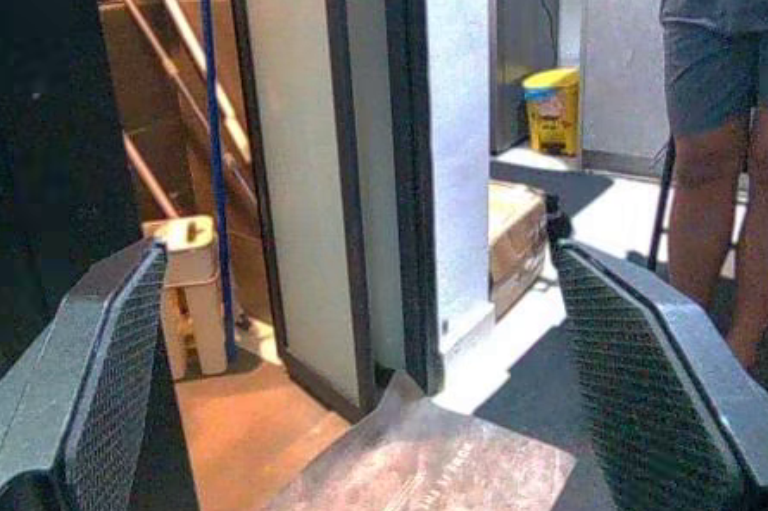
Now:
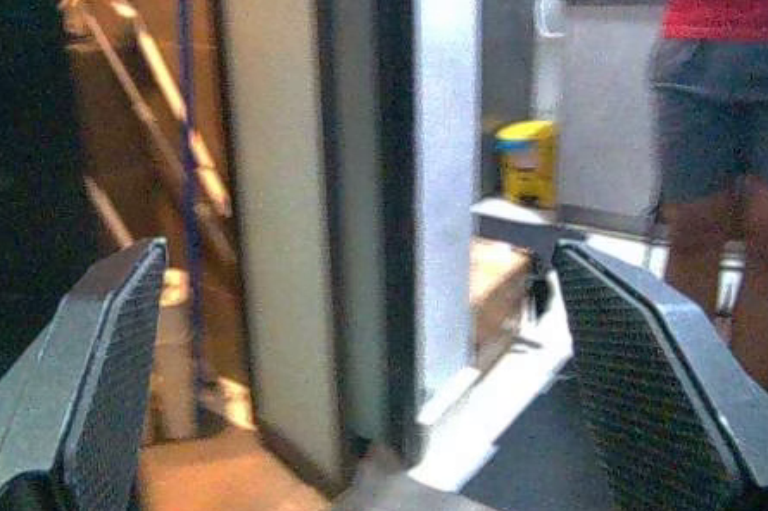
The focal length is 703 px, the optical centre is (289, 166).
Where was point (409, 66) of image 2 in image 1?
[418, 9]
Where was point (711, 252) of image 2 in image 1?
[723, 185]
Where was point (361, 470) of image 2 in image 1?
[384, 397]
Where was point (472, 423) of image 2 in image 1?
[487, 353]
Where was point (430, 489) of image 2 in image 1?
[448, 412]
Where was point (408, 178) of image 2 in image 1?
[420, 118]
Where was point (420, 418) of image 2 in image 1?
[440, 349]
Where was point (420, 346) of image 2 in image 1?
[436, 279]
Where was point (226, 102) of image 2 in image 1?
[245, 52]
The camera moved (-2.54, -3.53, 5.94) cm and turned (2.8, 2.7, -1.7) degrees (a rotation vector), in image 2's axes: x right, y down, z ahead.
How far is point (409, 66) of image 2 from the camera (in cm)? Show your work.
Same point in image 1: (418, 9)
Lens distortion: small
Without the rotation = (418, 9) rotated by (-2.8, -2.7, 1.7) degrees = (387, 49)
Shift in x = 387 − 409 = -22 px
Pixels from centre = 387 − 289 = 98 px
Depth = (focal length × move right − pixels from centre × move ahead) ÷ shift = (703 × (-2.54) − 98 × 5.94) ÷ (-22) = (-1785.62 − 582.12) ÷ (-22) = -2367.74 ÷ (-22) = 107.6 cm
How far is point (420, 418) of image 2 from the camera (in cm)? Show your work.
Same point in image 1: (440, 349)
Lens distortion: small
Without the rotation = (440, 349) rotated by (-2.8, -2.7, 1.7) degrees = (402, 388)
Shift in y = 388 − 418 = -30 px
Pixels from centre = 388 − 166 = 222 px
Depth = (focal length × move down − pixels from centre × move ahead) ÷ shift = (703 × (-3.53) − 222 × 5.94) ÷ (-30) = (-2481.59 − 1318.68) ÷ (-30) = -3800.27 ÷ (-30) = 126.7 cm
